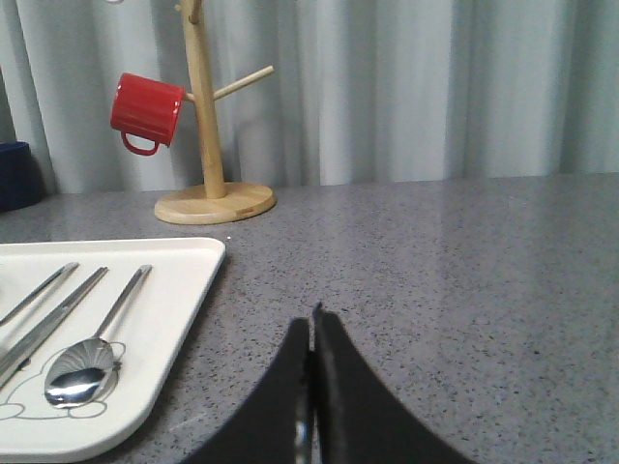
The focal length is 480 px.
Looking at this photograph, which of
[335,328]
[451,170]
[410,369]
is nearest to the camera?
[335,328]

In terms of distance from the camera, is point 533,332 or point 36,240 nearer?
point 533,332

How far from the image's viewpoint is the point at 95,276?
1.367ft

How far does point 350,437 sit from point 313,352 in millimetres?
29

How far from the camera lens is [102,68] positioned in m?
0.663

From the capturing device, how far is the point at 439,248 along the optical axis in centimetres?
44.6

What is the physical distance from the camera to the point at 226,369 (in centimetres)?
29.0

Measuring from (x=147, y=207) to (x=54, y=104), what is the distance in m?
0.208

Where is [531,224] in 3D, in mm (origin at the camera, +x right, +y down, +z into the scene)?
(232, 4, 493)

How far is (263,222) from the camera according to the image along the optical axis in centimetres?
54.1

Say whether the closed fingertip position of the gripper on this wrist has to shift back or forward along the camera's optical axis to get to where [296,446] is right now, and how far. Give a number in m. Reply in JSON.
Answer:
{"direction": "back", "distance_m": 0.051}

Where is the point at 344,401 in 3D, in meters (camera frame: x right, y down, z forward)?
(0.006, 0.029, 0.077)

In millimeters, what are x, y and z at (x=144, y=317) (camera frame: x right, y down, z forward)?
(-119, 71, 351)

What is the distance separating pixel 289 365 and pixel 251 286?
308 millimetres

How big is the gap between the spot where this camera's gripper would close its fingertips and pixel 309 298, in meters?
0.253

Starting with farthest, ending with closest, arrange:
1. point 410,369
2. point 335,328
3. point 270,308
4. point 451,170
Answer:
1. point 451,170
2. point 270,308
3. point 410,369
4. point 335,328

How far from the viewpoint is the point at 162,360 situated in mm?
301

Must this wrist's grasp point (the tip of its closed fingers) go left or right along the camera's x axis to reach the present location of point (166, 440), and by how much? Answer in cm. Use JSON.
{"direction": "left", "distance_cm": 7.2}

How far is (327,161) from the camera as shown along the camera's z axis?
669 mm

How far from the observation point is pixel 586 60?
62.4 centimetres

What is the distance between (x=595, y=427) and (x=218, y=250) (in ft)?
1.035

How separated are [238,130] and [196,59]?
14.1cm

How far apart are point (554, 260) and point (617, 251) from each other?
6.2 centimetres

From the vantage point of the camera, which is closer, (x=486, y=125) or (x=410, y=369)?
(x=410, y=369)

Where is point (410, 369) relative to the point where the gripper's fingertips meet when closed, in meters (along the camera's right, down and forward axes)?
(0.058, 0.055, 0.164)

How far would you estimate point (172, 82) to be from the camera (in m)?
0.650

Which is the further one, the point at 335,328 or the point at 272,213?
the point at 272,213
